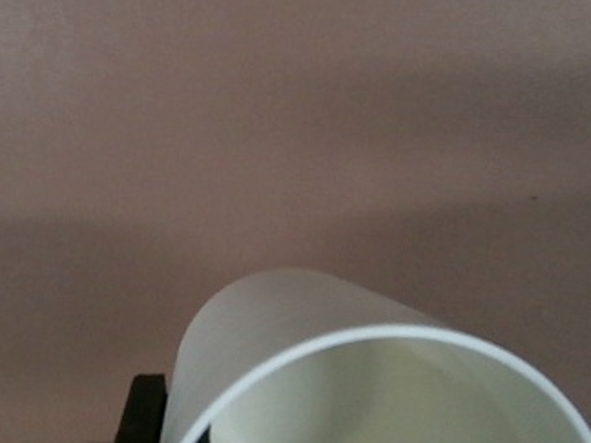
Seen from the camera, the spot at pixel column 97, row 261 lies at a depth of 288 mm.
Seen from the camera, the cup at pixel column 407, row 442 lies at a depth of 182 mm.
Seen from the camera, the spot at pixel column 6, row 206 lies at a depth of 279 mm.
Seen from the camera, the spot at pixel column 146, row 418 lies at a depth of 142 mm.
